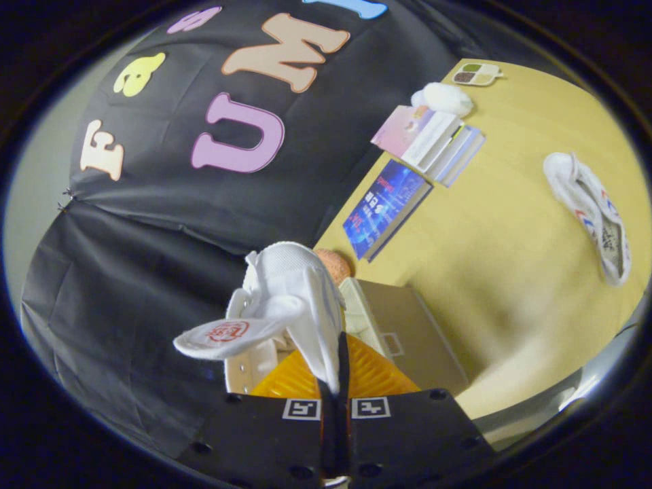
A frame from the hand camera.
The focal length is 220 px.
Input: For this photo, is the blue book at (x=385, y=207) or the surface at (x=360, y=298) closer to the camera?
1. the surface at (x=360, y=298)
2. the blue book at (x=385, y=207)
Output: 1
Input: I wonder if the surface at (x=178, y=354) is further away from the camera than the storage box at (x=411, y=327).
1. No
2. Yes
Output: 2
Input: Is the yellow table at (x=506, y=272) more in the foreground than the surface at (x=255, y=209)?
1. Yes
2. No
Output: 1
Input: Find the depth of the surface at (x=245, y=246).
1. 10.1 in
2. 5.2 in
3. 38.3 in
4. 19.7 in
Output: 3
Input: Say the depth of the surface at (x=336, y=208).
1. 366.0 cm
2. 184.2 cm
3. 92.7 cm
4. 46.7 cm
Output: 3
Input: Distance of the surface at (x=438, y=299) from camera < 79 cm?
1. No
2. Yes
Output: 2
